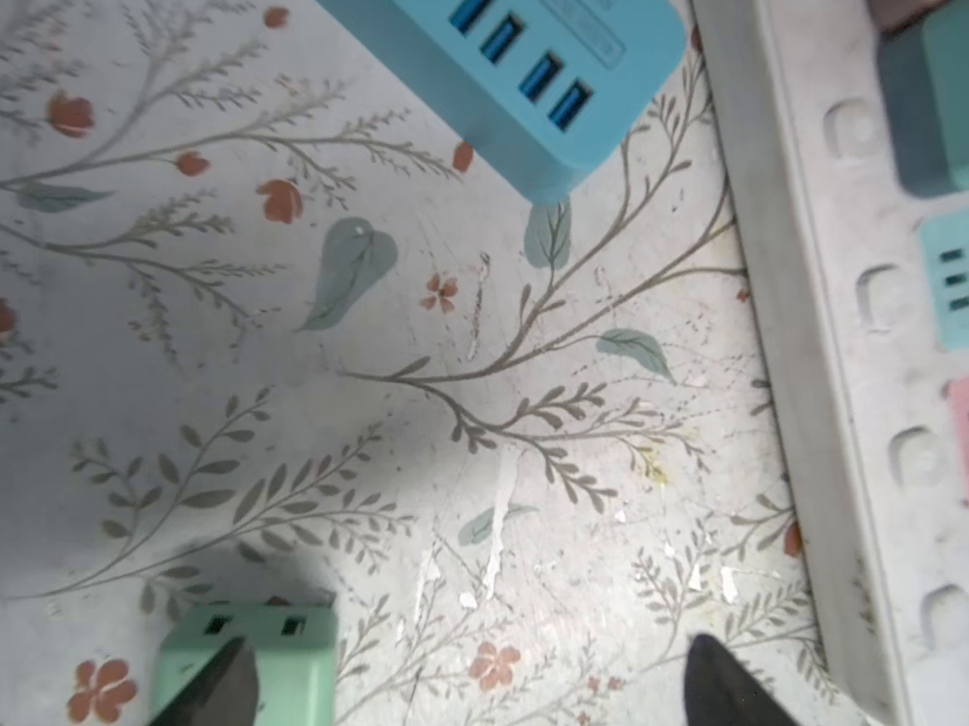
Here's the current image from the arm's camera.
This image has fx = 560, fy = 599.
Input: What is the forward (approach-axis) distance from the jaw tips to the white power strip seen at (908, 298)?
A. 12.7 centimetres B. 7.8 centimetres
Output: B.
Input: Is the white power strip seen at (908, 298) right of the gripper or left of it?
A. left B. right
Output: B.
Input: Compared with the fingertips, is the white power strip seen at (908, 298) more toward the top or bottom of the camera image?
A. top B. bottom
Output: A.
